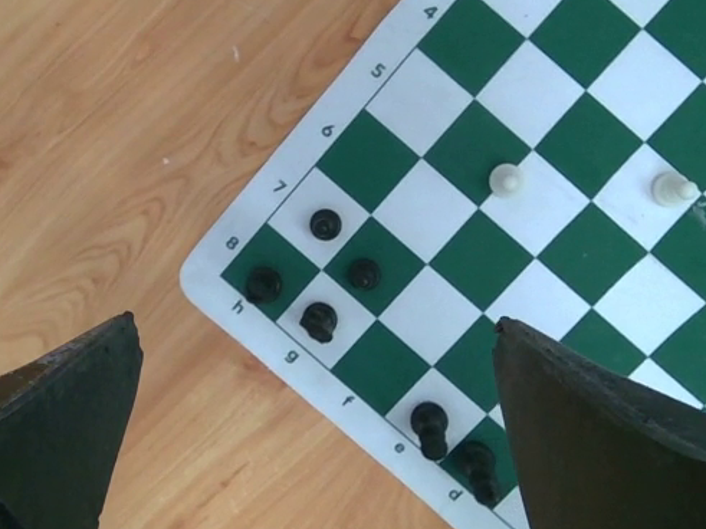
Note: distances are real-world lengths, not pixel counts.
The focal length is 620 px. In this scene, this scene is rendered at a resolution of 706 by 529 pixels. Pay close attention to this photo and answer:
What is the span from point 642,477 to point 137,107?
0.291 metres

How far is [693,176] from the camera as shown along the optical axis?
0.300 m

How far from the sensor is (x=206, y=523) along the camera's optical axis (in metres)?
0.335

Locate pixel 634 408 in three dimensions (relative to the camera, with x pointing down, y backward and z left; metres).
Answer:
(0.022, -0.096, -0.042)

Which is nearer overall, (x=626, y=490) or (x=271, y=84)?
(x=626, y=490)

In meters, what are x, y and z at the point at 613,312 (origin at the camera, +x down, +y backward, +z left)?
(0.023, -0.310, -0.127)

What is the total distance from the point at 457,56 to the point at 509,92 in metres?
0.030

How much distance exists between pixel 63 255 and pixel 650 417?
0.993ft

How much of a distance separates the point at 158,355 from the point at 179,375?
0.59 inches

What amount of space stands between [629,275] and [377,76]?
0.509 feet

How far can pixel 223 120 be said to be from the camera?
30.9cm

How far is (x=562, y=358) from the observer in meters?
0.117

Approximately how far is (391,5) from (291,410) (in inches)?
8.24

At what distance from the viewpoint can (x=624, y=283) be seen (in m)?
0.308

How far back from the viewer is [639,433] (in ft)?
0.282

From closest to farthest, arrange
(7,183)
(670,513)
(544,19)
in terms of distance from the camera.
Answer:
(670,513) < (544,19) < (7,183)

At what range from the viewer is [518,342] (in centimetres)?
13.5

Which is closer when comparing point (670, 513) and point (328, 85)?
point (670, 513)

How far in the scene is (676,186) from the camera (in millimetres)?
298

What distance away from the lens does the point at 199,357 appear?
1.064 feet

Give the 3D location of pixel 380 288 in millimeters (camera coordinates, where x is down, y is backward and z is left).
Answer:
(12, -315, -13)

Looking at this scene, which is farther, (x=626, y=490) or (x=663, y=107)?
(x=663, y=107)

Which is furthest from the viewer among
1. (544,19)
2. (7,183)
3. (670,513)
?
(7,183)
